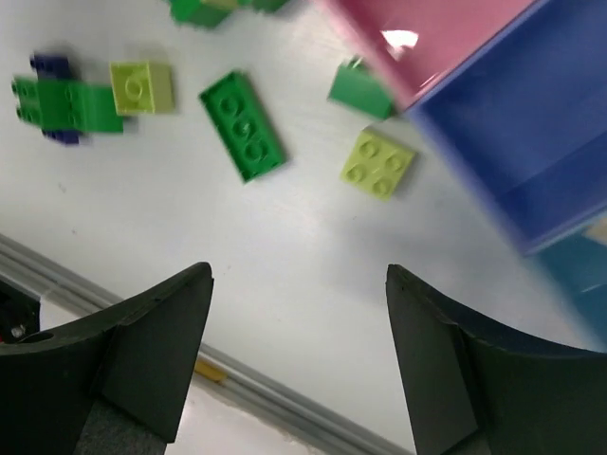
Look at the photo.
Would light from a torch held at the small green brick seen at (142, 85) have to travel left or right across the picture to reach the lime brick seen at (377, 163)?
right
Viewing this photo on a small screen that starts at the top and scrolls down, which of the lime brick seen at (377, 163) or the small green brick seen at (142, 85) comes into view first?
the small green brick
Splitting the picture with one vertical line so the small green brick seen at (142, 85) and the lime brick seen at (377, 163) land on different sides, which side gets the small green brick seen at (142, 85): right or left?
left
